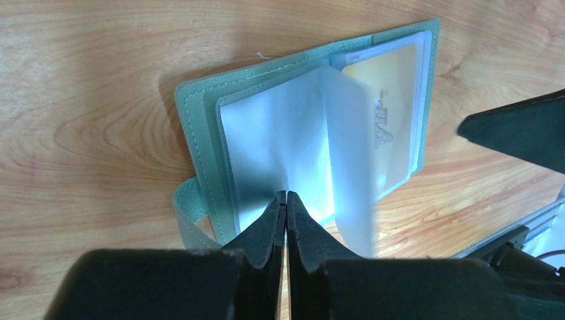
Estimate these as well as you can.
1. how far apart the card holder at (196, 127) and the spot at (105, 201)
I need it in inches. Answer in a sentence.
The segment joining the card holder at (196, 127) and the spot at (105, 201) has a length of 1.7 in.
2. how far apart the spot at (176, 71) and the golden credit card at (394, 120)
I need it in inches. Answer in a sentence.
The segment joining the spot at (176, 71) and the golden credit card at (394, 120) has a length of 4.6 in.
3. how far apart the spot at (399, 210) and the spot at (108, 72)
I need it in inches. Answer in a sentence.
The segment joining the spot at (399, 210) and the spot at (108, 72) has a length of 8.5 in.
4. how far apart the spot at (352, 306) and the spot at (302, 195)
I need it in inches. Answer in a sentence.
The segment joining the spot at (352, 306) and the spot at (302, 195) has a length of 4.9 in.
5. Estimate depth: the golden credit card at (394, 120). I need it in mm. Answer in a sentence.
The range from the camera to the golden credit card at (394, 120) is 163 mm.
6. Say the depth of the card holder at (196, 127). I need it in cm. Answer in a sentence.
The depth of the card holder at (196, 127) is 11.1 cm.
